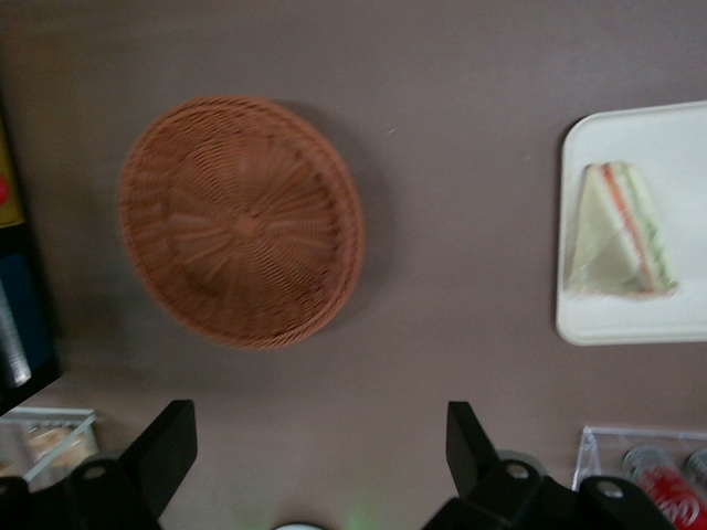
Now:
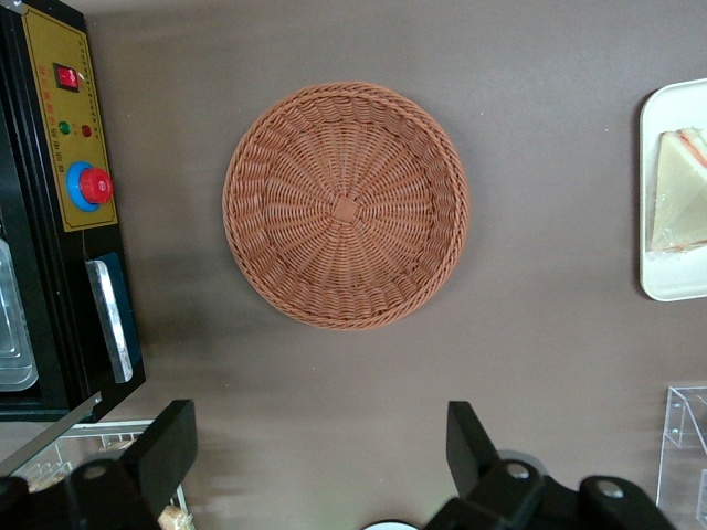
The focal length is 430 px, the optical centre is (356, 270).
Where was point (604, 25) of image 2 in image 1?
[528, 41]
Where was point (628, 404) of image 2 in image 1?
[540, 440]
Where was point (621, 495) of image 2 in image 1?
on the gripper
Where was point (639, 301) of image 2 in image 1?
[555, 340]
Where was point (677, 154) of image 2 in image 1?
[598, 192]
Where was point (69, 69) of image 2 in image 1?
out of view
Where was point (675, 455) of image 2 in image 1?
hidden
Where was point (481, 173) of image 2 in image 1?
[390, 196]
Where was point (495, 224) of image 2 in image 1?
[405, 250]
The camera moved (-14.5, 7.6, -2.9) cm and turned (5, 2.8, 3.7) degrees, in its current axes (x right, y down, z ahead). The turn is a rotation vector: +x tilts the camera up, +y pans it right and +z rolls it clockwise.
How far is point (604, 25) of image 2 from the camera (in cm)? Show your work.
Same point in image 1: (528, 41)
Lens distortion: small
Corrected for the turn = (528, 41) rotated by (-5, -2.8, -3.7) degrees = (485, 81)
Parallax in x = 485 - 604 = -119 px
Pixels from centre = 485 - 356 = 129 px
Depth = (focal length × move right - pixels from centre × move ahead) / parallax = (430 × (-14.5) - 129 × (-2.9)) / (-119) = (-6235 - (-374.1)) / (-119) = -5860.9 / (-119) = 49.3 cm
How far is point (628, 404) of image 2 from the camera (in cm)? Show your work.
Same point in image 1: (540, 440)
Lens distortion: small
Corrected for the turn = (540, 440) rotated by (-5, -2.8, -3.7) degrees = (534, 469)
Parallax in x = 534 - 628 = -94 px
Pixels from centre = 534 - 356 = 178 px
Depth = (focal length × move right - pixels from centre × move ahead) / parallax = (430 × (-14.5) - 178 × (-2.9)) / (-94) = (-6235 - (-516.2)) / (-94) = -5718.8 / (-94) = 60.8 cm
